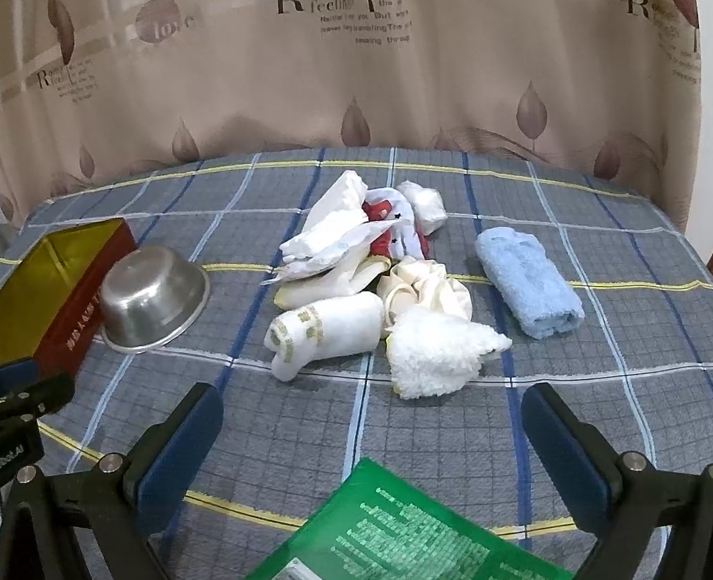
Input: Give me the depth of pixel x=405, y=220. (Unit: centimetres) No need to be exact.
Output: About 33 cm.
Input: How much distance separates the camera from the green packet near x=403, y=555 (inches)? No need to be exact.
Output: I'd estimate 4 in.
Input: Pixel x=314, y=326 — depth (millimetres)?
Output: Depth: 222 mm.
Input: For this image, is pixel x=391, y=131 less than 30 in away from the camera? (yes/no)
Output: Yes
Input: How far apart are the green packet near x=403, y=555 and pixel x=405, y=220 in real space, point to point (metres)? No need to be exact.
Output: About 0.28 m.
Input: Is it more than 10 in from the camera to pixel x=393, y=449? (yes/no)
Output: No
